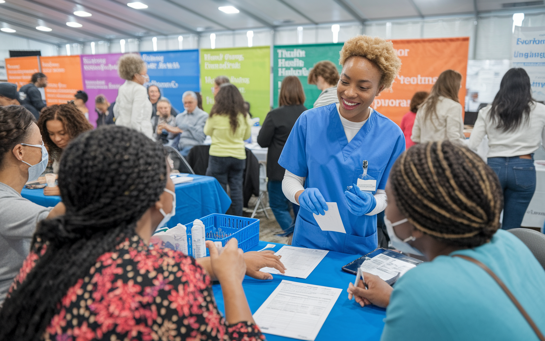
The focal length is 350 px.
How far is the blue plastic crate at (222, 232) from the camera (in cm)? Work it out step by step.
Opposite edges: (186, 235), (259, 231)
Actual span ≈ 34.5 cm
Span in pixels = √((259 - 186)² + (235 - 231)²) = 73 px
Distance = focal length · actual span / span in pixels = 350 · 34.5 / 73 = 165.4 cm
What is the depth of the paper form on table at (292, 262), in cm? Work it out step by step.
Opposite edges: (259, 270), (328, 251)
Actual span ≈ 30.5 cm
Span in pixels = √((328 - 259)² + (270 - 251)²) = 72 px
Distance = focal length · actual span / span in pixels = 350 · 30.5 / 72 = 148.3 cm
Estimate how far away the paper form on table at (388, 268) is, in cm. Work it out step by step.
Opposite edges: (360, 267), (415, 265)
Actual span ≈ 22.1 cm
Span in pixels = √((415 - 360)² + (267 - 265)²) = 55 px
Distance = focal length · actual span / span in pixels = 350 · 22.1 / 55 = 140.6 cm
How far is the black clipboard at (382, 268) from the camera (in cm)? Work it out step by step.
Opposite edges: (341, 268), (422, 261)
Actual span ≈ 34.2 cm
Span in pixels = √((422 - 341)² + (268 - 261)²) = 81 px
Distance = focal length · actual span / span in pixels = 350 · 34.2 / 81 = 147.8 cm
